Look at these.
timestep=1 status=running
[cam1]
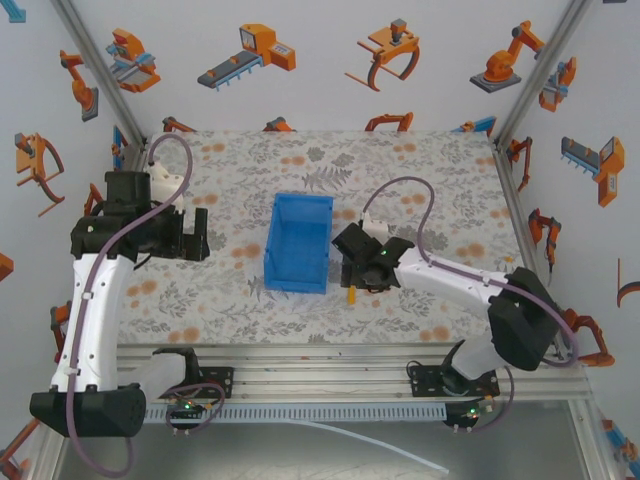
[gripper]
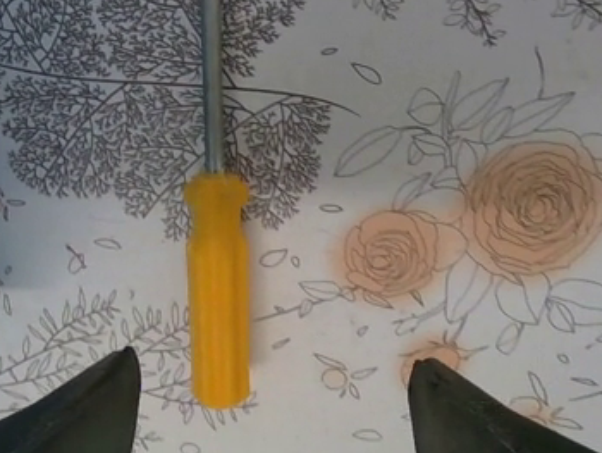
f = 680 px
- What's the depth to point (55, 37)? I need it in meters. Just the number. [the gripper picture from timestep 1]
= 0.181
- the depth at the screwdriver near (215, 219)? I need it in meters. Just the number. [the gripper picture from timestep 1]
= 0.180
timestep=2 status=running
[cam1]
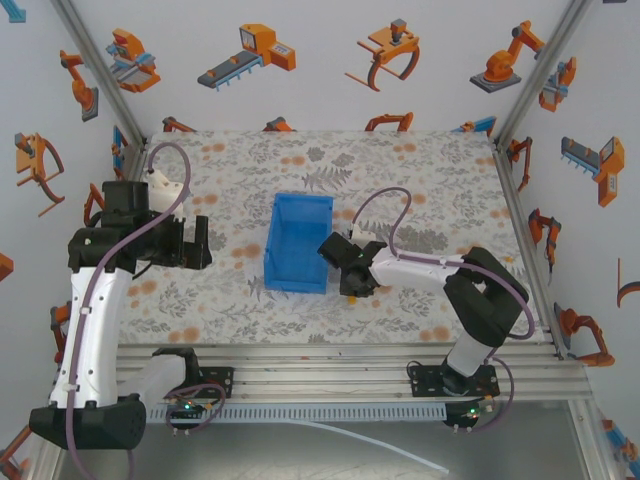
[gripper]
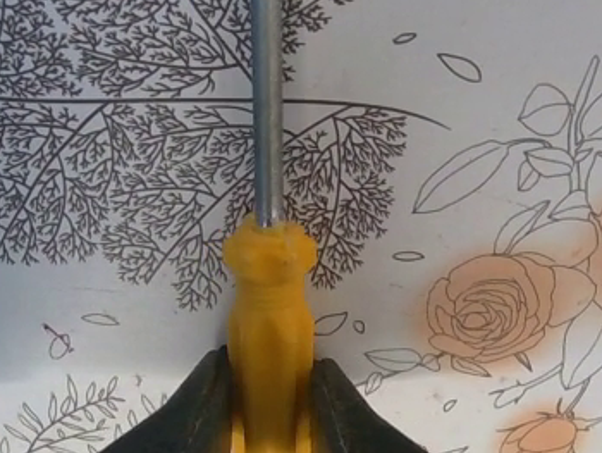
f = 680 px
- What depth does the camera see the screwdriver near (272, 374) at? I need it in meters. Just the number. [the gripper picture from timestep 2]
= 0.131
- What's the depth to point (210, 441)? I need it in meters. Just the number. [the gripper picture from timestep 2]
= 0.100
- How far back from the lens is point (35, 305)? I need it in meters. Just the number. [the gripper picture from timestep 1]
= 0.206
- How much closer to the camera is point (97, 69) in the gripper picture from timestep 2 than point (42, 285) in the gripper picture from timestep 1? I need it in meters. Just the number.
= 0.081
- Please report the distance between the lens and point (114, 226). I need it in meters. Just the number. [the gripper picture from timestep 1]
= 0.197
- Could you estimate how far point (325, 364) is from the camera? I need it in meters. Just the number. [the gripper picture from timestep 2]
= 0.135
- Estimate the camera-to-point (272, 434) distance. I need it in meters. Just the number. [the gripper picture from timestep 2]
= 0.136
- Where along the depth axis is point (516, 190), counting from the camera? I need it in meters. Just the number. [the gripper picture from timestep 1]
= 0.187
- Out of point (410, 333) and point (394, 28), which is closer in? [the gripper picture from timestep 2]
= point (394, 28)
